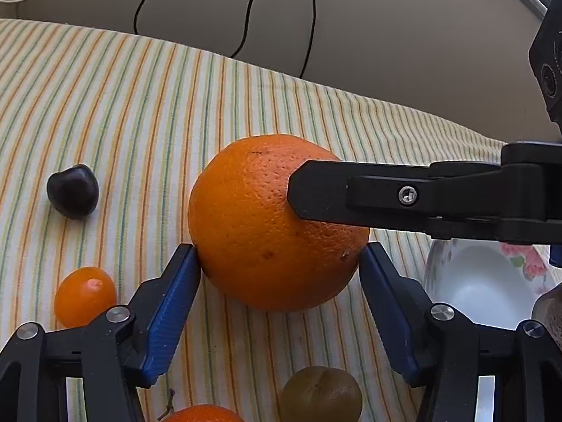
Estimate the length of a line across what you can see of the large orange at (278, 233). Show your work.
Real size ≈ 6.7 cm
Edge pixels: (237, 141), (311, 307)
Size in the image = √((311 − 237)² + (307 − 141)²) = 182 px
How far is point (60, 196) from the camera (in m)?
0.12
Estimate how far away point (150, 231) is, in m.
0.14
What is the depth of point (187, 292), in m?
0.10
